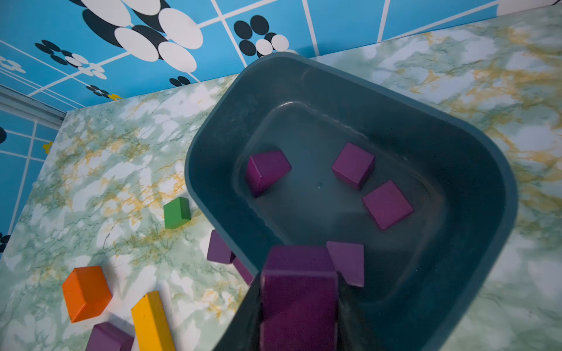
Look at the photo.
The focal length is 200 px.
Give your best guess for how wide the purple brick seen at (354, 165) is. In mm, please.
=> 32 millimeters
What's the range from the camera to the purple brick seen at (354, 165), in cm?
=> 17.9 centimeters
